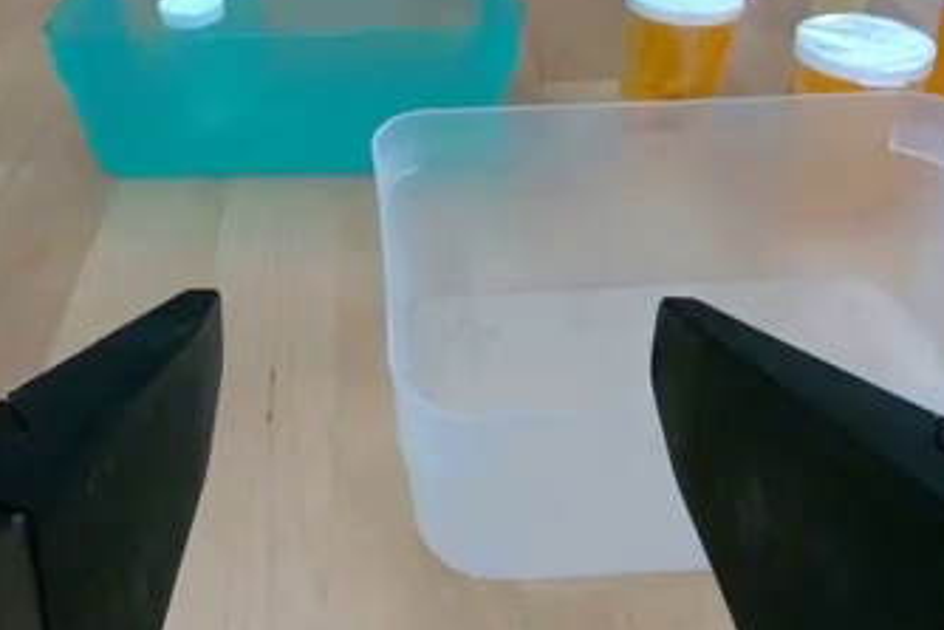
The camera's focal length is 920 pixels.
### If the robot turns its camera a little to the left, does the white cap at (869, 49) move toward the middle of the view?
No.

### Is the strip of image to the left of the white cap at (869, 49) narrower than the strip to its right?
No.

